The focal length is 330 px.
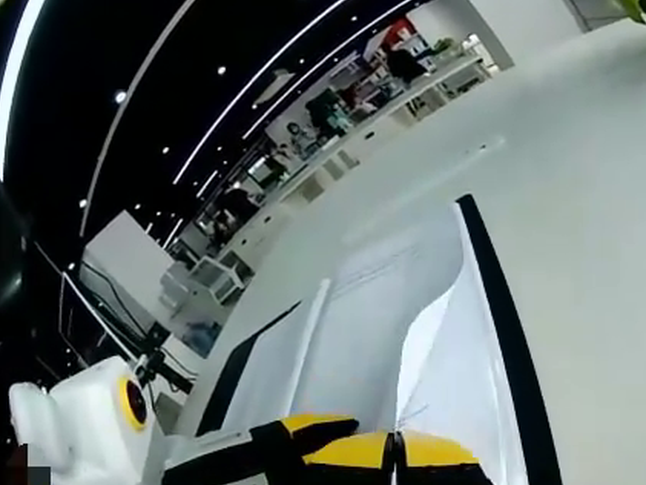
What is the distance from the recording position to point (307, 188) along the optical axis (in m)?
3.207

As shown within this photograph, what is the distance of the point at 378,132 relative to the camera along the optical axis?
2.272 metres

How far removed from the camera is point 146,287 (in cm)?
399.3

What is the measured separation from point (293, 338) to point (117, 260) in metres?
4.602

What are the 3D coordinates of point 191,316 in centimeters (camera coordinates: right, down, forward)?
(-171.3, 87.0, 382.4)

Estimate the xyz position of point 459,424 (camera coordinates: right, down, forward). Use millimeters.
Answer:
(65, 89, 130)

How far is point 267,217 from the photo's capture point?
2809 millimetres

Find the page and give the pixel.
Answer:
(444, 333)

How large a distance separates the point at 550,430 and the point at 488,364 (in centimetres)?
5.3

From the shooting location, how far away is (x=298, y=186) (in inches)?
108.28

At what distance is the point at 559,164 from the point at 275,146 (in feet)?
20.025

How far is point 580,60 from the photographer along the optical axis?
1.416 feet

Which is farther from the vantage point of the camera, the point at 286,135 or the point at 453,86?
the point at 286,135

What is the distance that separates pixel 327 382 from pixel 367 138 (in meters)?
2.274

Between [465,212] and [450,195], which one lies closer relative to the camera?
[465,212]

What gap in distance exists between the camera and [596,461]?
7.1 cm

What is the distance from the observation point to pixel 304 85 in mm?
5980
